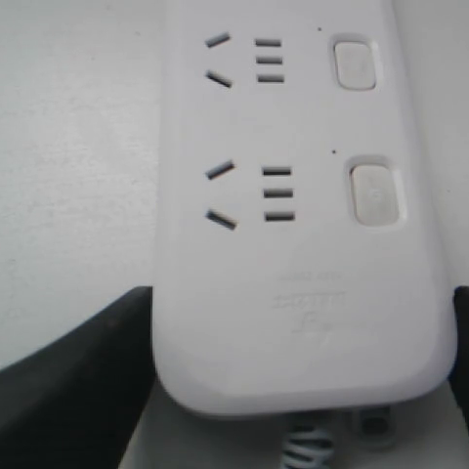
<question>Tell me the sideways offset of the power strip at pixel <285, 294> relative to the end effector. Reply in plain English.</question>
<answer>It's 0.006m to the left.</answer>
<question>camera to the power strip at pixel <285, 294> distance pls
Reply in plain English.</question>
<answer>0.114m, roughly.</answer>
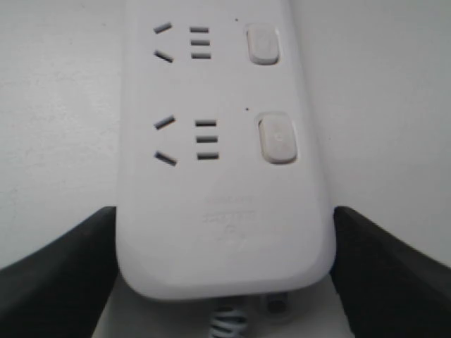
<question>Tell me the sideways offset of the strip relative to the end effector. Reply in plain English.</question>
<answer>It's 0.003m to the left.</answer>
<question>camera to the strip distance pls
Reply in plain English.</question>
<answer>0.119m, roughly.</answer>
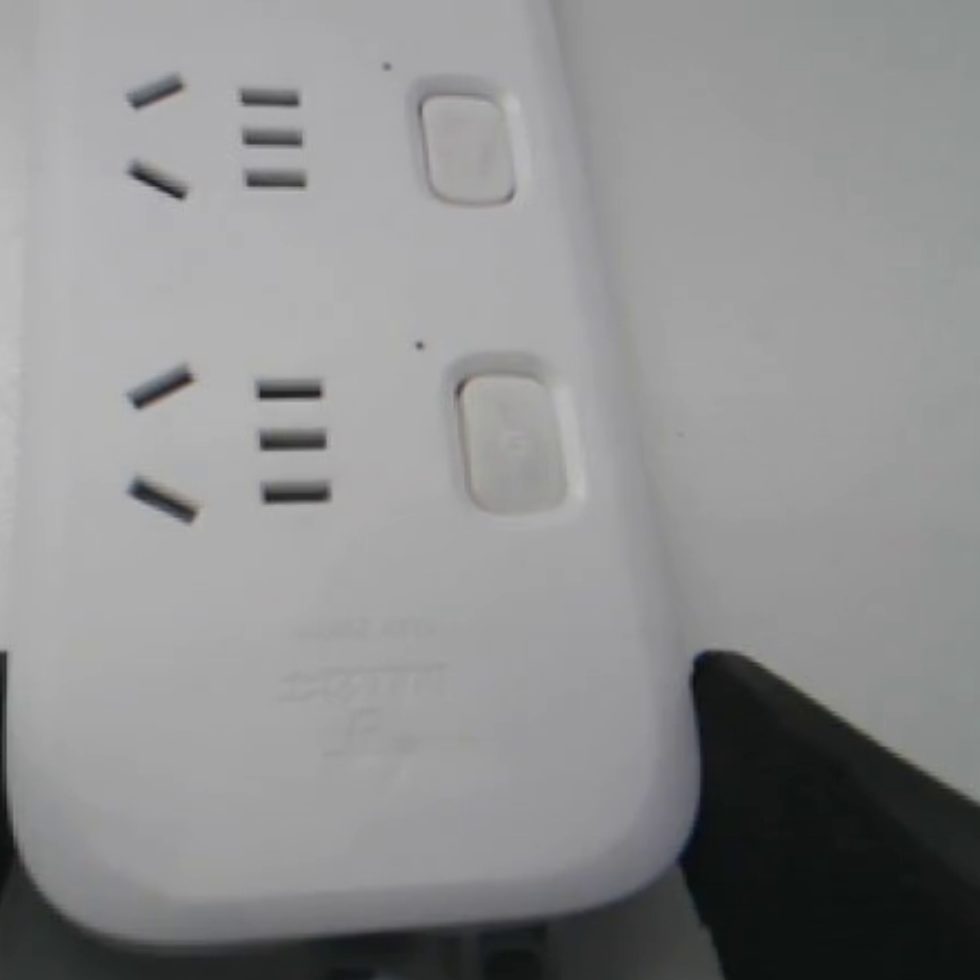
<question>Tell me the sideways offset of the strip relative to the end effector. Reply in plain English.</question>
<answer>It's 0.003m to the left.</answer>
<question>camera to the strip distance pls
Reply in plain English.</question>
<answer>0.119m, roughly.</answer>
